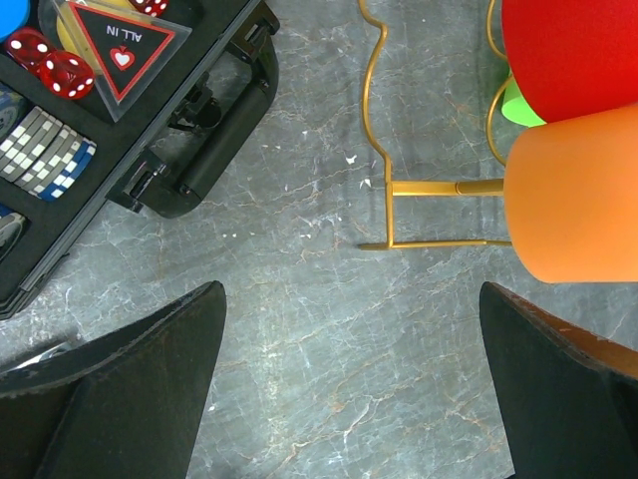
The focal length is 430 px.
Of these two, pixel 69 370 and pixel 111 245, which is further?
pixel 111 245

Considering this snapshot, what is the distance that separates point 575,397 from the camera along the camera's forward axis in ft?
0.262

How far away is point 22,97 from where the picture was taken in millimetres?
233

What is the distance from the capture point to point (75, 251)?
29.8cm

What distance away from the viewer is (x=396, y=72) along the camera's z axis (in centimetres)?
38.6

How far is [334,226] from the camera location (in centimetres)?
36.9

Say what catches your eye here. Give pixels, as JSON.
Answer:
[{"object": "orange glass", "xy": [628, 191]}]

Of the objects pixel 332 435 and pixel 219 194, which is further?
pixel 332 435

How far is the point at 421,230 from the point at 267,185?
0.153 meters

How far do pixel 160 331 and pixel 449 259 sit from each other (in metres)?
0.356

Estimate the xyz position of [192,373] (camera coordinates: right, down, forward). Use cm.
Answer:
(-3.4, 3.7, 12.2)

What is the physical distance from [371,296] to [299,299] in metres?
0.068

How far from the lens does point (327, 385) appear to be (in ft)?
1.223

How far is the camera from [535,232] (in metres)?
0.185

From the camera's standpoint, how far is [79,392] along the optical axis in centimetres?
7.4

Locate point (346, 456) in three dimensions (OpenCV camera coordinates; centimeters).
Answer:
(2.5, 19.4, 38.3)

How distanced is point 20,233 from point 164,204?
0.076 meters

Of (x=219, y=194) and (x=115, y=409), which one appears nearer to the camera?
(x=115, y=409)
